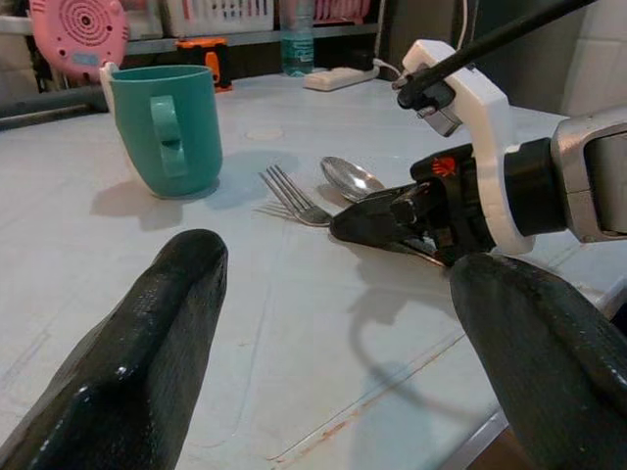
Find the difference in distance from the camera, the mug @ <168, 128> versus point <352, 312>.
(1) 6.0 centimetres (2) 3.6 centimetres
(1)
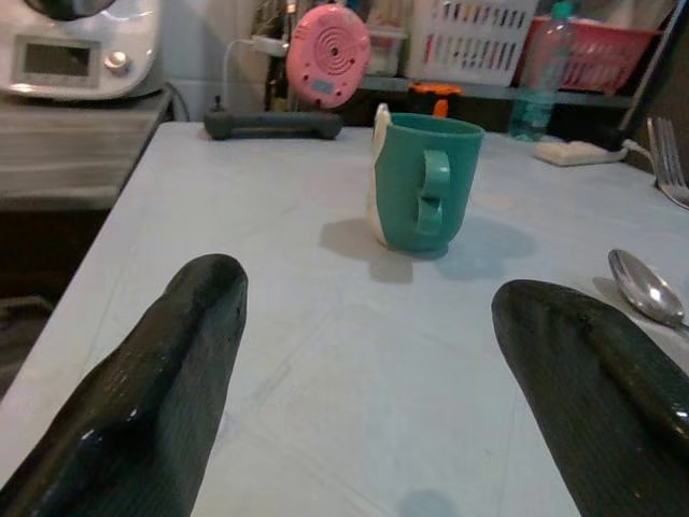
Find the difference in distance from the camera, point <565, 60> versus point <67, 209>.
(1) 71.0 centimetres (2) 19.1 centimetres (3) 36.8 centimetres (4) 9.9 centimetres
(3)
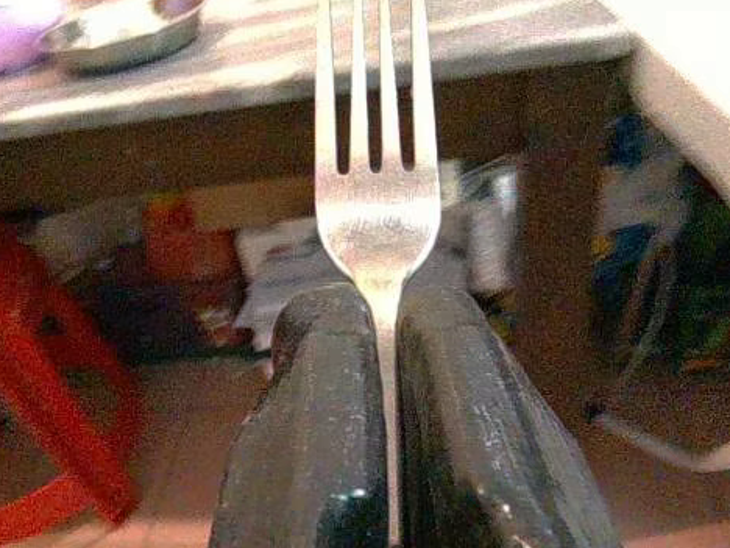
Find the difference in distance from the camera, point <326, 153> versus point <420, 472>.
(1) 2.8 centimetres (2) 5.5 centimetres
(2)
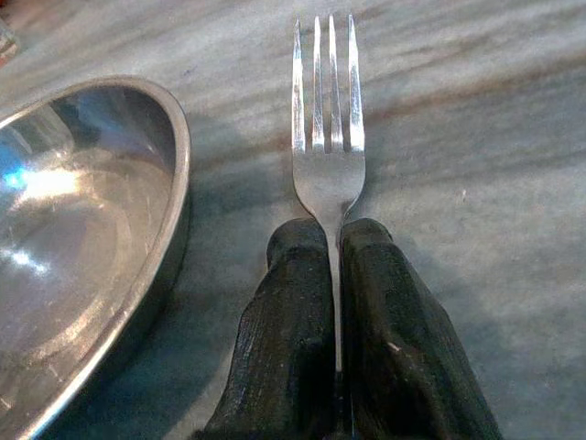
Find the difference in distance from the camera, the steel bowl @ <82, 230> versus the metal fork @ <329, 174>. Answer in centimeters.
2.1 centimetres
